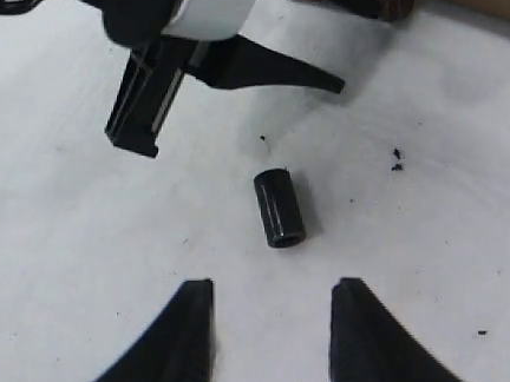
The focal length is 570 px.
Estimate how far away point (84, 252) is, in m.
0.32
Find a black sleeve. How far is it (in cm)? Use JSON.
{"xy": [279, 209], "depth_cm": 26.5}
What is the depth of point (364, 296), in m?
0.10
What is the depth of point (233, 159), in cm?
29.8
